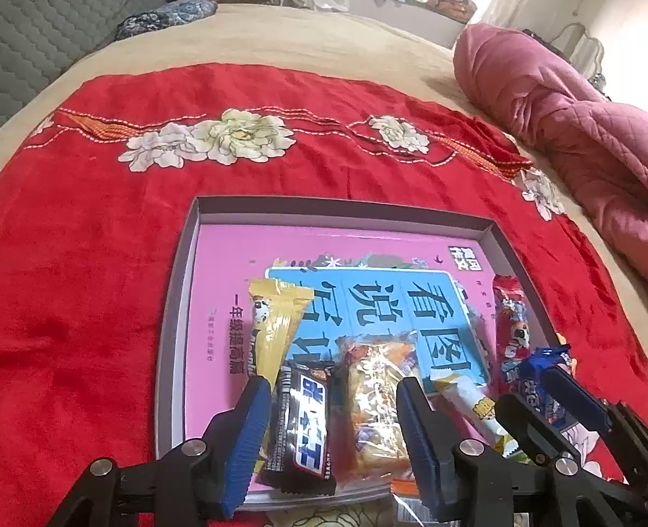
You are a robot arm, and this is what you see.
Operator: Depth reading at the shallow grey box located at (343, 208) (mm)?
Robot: Approx. 292 mm.
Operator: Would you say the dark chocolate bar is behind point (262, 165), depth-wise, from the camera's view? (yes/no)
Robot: No.
